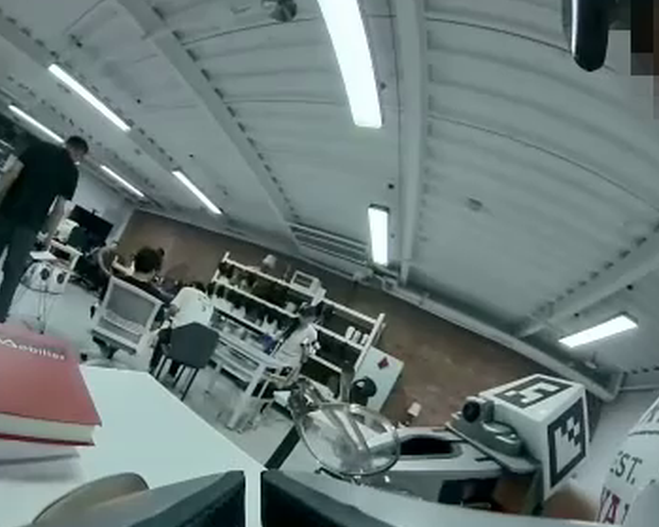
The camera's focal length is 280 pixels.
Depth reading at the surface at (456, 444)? The camera is separated from the surface at (456, 444) by 20 centimetres.
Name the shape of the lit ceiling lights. Long and rectangular
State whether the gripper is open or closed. Closed, or nearly closed
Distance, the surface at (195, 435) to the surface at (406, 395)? In the real scene, the surface at (195, 435) and the surface at (406, 395) are separated by 407 centimetres, point to point.
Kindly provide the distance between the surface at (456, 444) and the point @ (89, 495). A straight line from the surface at (456, 444) to the point @ (89, 495) would be 33 centimetres long.
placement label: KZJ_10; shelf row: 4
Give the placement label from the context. The placement label is KZJ_10.
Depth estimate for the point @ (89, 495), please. From the viewpoint of this photo, the point @ (89, 495) is 14 centimetres away.
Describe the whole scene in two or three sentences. This is a tilted, wide-angle view of a large workshop-like room with a pale ceiling and long bright lights. Several people are around tables and shelves in the background, one of them standing at the left. In the foreground are a white table, a red book, a clear glass-like object and a white item with black-and-white square markers.
